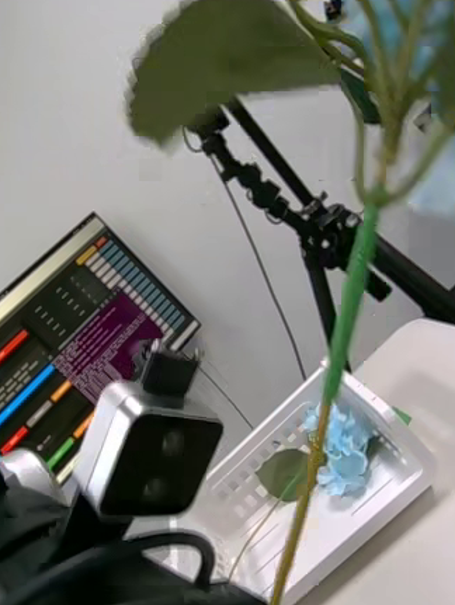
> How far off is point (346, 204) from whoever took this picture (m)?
2.514 meters
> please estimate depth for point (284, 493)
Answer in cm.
86.1 centimeters
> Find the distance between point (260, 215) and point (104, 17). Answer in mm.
960 millimeters
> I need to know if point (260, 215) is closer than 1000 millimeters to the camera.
no
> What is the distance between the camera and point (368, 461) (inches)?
31.1 inches
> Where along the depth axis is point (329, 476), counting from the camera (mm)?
765 millimeters
